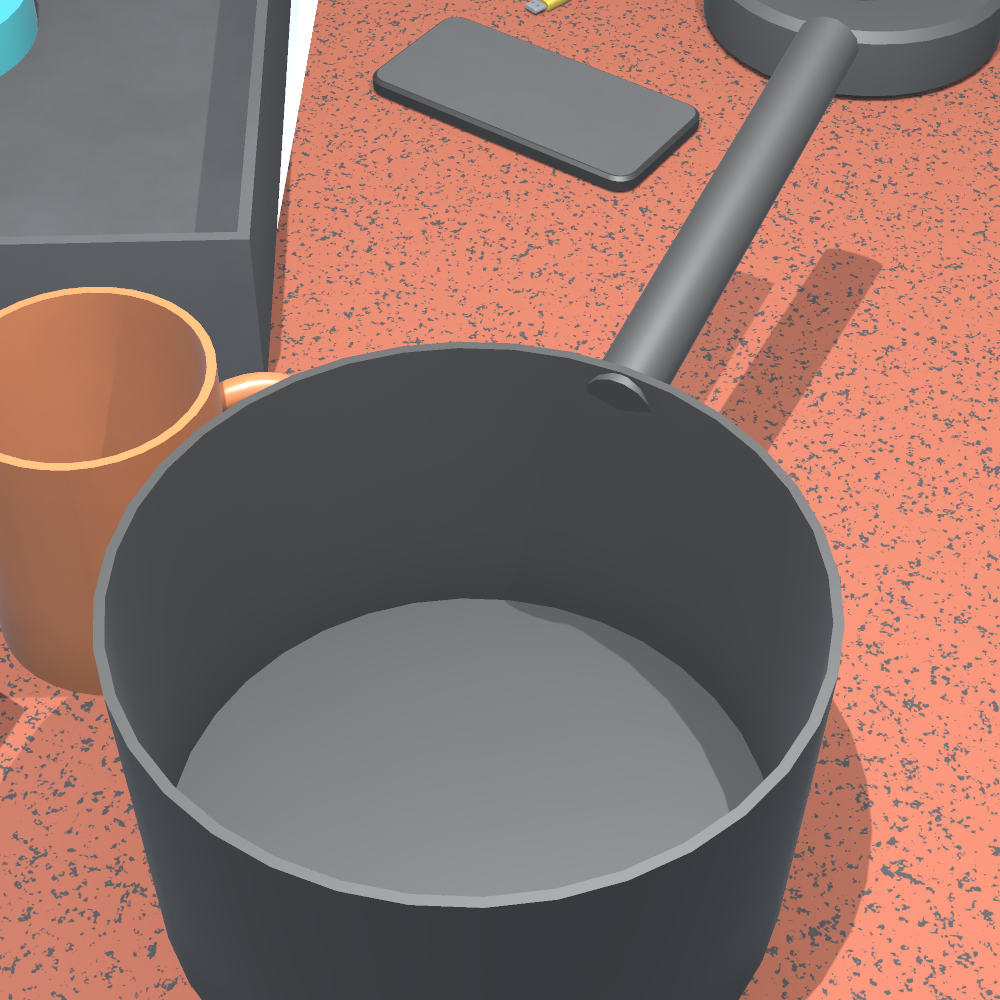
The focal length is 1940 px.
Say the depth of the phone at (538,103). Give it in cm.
~86.5 cm

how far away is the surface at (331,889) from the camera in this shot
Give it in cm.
~45.3 cm

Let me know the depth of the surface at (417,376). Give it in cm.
~59.3 cm

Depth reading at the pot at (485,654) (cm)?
~64.7 cm

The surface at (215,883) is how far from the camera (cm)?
~48.3 cm

